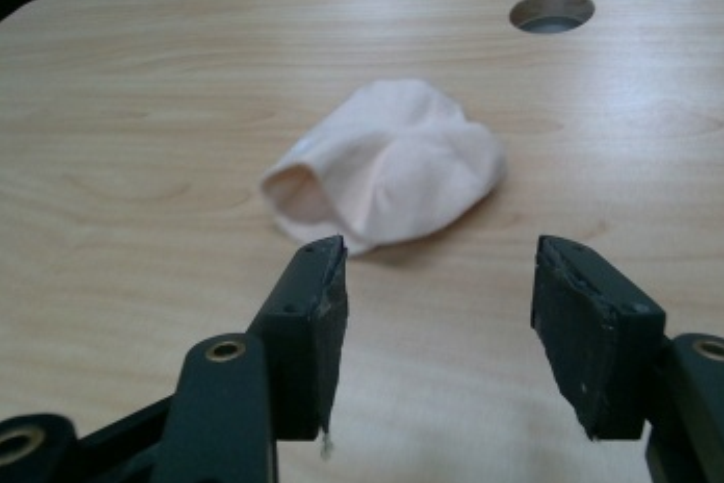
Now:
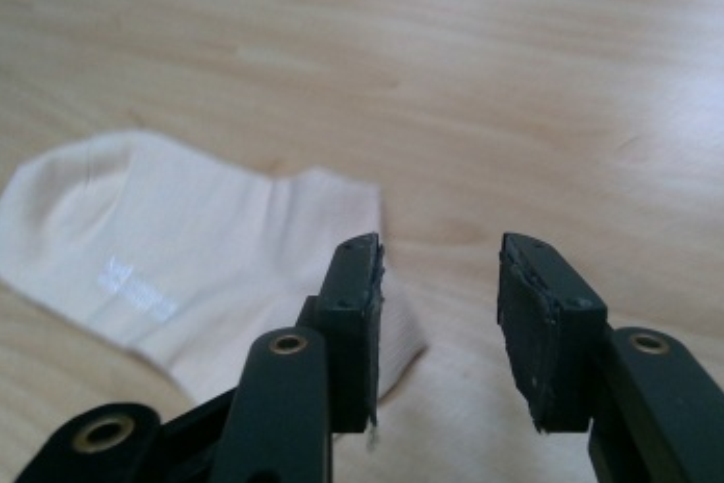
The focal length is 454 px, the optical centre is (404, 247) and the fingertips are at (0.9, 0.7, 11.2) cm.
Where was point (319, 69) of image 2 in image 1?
[215, 115]
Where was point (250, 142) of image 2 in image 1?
[165, 177]
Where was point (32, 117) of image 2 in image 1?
out of view
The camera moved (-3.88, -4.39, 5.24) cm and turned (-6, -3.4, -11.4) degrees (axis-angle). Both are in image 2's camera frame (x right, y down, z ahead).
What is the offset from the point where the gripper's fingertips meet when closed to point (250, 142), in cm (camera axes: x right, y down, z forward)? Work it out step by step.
In image 1: (165, 177)
Lens distortion: small
With the camera's turn undone = (165, 177) rotated by (6, 3.4, 11.4) degrees = (215, 87)
Parallax in y = 87 - 142 = -55 px
Pixels from centre = 87 - 247 = -160 px
Depth = (focal length * move down - pixels from centre * move ahead) / parallax = (454 * (-4.39) - (-160) * 5.24) / (-55) = (-1993.06 - (-838.4)) / (-55) = -1154.66 / (-55) = 21.0 cm
Right of the camera = (x - centre x) * depth / focal length = (250 - 404) * 21.0 / 454 = -7.1 cm
Down from the camera = (y - centre y) * depth / focal length = (142 - 247) * 21.0 / 454 = -4.9 cm
From the fingertips = (right, down, depth) - fingertips = (-7.1, -4.9, 21.0) - (0.9, 0.7, 11.2) = (-8.0, -5.6, 9.8) cm
Between the fingers? no
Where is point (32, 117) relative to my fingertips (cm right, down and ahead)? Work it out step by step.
In image 1: out of view, so can't triangulate
Estimated depth ≈ 24.5 cm
Right of the camera ≈ -20.3 cm
Down from the camera ≈ -7.1 cm
From the fingertips = (right, down, depth) - fingertips = (-20.3, -7.1, 24.5) - (0.9, 0.7, 11.2) = (-21.2, -7.8, 13.3) cm
Between the fingers? no
